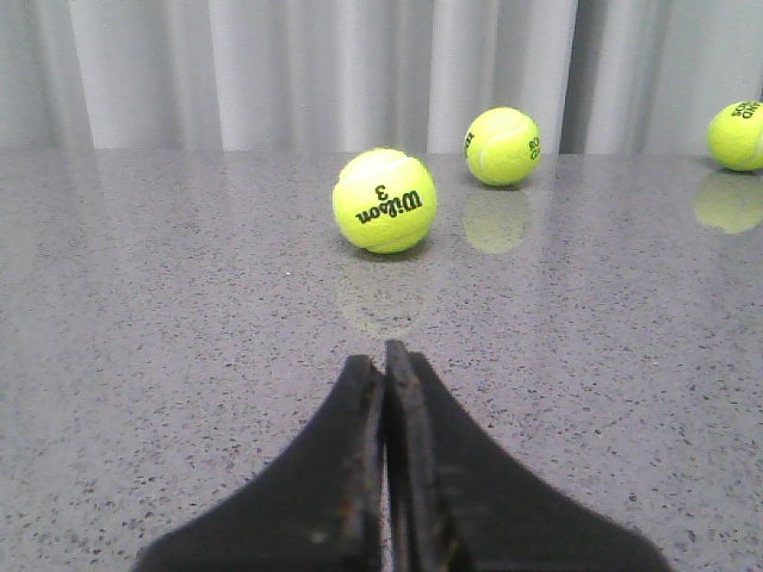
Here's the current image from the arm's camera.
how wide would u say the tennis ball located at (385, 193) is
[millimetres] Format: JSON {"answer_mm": 64}
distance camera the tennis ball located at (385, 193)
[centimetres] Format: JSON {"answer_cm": 34.5}
